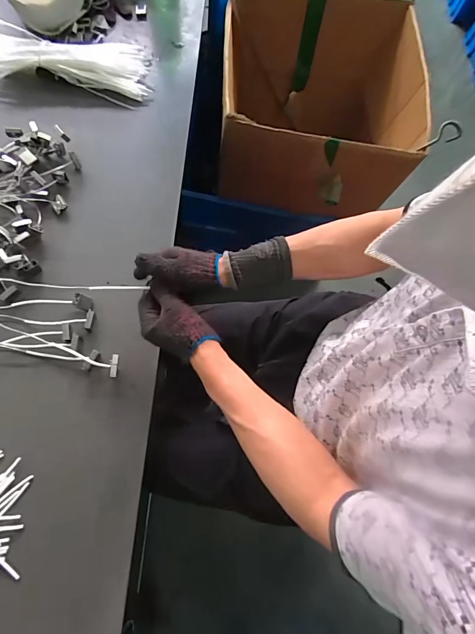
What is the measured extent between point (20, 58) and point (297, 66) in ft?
2.668

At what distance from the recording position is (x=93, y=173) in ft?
2.486

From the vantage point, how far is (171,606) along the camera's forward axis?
1149 mm

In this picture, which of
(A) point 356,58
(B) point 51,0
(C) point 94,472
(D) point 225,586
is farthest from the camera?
(D) point 225,586

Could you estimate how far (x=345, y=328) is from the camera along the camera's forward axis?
1.787 feet

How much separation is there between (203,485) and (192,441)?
86mm

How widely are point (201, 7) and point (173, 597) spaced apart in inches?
68.80

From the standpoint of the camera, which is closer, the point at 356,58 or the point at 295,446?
the point at 295,446

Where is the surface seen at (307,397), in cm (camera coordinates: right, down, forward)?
(9.5, 11.0, 51.9)

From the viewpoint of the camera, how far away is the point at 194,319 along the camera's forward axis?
484 mm

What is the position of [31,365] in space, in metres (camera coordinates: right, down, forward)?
(-0.373, 0.086, 0.617)

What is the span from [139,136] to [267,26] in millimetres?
540

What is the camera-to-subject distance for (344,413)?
1.503ft

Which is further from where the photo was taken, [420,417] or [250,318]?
[250,318]

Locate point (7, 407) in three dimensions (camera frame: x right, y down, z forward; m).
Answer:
(-0.402, 0.157, 0.598)

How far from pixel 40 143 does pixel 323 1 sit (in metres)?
0.904

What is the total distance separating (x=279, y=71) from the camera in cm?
108.7

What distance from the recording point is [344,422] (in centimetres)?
46.3

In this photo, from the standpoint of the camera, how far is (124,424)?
61.9 cm

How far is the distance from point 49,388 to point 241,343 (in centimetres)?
34.9

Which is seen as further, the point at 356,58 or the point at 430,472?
the point at 356,58

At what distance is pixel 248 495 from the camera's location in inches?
23.64

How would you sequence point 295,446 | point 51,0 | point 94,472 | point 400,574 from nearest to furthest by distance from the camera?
point 400,574
point 295,446
point 94,472
point 51,0
